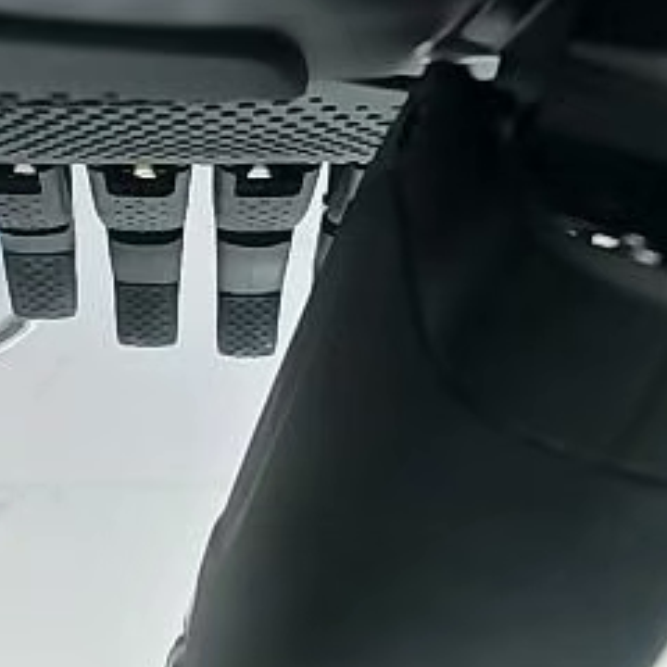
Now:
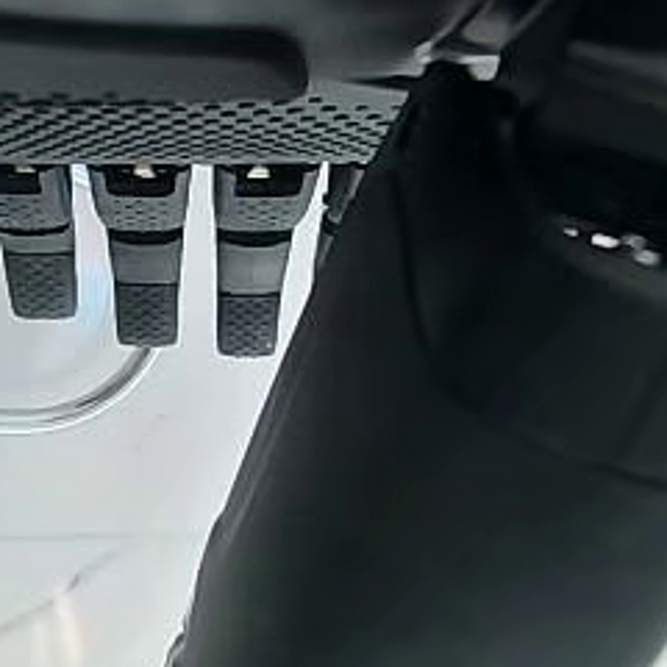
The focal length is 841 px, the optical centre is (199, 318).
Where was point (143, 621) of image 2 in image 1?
[33, 569]
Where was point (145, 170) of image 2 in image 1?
on the gripper
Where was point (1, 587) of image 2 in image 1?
out of view
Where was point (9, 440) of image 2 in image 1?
out of view
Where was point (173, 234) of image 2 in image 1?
on the gripper
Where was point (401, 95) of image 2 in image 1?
on the gripper
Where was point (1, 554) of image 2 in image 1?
out of view
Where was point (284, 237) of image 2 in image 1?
on the gripper
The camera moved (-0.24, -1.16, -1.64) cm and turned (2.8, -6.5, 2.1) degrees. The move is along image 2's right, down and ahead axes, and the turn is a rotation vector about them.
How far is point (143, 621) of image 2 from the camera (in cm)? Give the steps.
Same point in image 1: (33, 569)
Lens distortion: small
Corrected for the turn = (33, 569) rotated by (-2.8, 6.5, -2.1) degrees = (139, 614)
Disparity in y = 614 - 621 = -7 px, too small to triangulate
Depth by eye ~ 77.2 cm
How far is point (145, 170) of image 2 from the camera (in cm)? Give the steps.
Same point in image 1: it moves with the camera, so can't triangulate
Depth by eye ~ 14.5 cm
